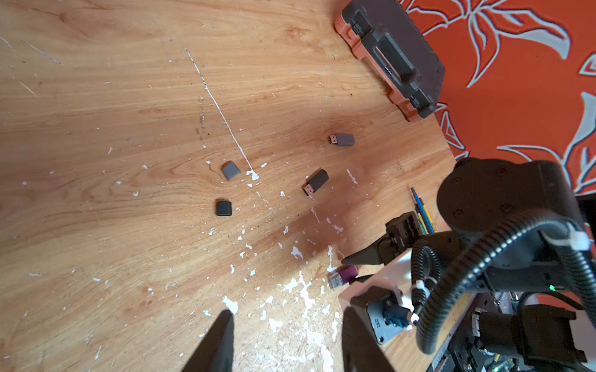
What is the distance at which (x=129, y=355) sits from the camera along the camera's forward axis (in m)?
0.20

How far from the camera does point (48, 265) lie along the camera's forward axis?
0.19 meters

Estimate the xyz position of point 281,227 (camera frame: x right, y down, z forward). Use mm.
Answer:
(-21, 49, 312)

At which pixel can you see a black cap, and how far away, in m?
(224, 207), 0.272 m

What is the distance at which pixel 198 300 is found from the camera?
23.9 centimetres

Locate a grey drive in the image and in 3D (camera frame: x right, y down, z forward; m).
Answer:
(342, 139), at (0.074, -0.072, 0.410)

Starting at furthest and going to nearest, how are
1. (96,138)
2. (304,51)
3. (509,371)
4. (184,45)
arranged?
(509,371) → (304,51) → (184,45) → (96,138)

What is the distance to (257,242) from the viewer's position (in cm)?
28.8

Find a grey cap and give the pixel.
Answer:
(230, 170)

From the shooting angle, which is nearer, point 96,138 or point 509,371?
point 96,138

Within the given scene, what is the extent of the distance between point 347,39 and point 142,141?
0.44 m

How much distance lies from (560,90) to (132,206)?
79.9 cm

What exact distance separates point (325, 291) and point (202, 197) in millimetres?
191

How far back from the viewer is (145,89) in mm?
264

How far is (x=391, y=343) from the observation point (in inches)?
14.12

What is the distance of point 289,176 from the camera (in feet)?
1.11

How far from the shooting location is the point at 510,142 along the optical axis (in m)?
0.62

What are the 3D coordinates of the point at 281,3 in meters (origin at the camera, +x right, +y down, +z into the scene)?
(-0.030, -0.308, 0.434)

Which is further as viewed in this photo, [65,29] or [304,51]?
[304,51]

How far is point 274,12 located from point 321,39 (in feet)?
0.34
